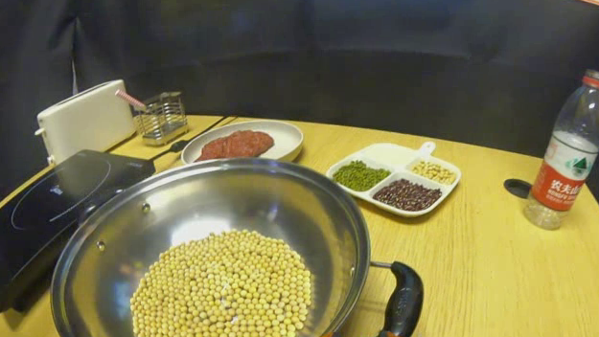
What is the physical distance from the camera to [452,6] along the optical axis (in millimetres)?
437

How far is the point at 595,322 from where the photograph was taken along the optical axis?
0.150 meters

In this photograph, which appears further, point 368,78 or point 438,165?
point 368,78

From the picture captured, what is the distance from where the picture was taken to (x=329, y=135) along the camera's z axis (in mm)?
594

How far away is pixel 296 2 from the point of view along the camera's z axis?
55.6 cm

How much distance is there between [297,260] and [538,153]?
20.70 inches

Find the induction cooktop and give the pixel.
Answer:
[34, 226]

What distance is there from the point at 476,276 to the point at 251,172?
0.863ft

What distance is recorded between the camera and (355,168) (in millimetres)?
439

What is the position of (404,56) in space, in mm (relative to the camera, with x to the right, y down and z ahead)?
(185, -245, 524)

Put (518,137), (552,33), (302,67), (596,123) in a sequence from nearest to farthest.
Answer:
1. (596,123)
2. (552,33)
3. (518,137)
4. (302,67)

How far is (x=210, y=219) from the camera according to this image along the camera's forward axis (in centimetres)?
32.8

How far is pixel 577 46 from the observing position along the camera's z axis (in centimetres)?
34.8

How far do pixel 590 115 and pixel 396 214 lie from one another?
0.273 meters

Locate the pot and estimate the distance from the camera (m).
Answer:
(212, 279), 0.263 m

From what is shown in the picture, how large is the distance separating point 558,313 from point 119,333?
1.294ft

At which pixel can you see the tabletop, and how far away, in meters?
(533, 317), 0.183 meters

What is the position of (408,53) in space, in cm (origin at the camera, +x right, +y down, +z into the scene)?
(19.0, -25.3, 51.7)

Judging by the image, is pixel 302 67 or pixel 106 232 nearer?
pixel 106 232

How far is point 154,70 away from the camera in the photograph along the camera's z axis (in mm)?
791
